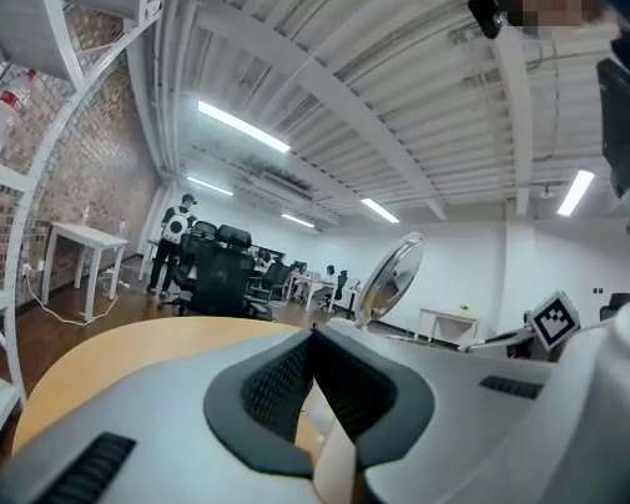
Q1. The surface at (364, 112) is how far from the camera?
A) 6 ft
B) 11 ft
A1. A) 6 ft

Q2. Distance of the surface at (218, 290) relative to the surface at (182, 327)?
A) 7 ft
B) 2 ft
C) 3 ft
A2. C) 3 ft

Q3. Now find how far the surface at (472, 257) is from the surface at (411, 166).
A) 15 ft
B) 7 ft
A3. B) 7 ft

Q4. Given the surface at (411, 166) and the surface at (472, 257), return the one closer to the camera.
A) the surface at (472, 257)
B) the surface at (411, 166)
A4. B) the surface at (411, 166)

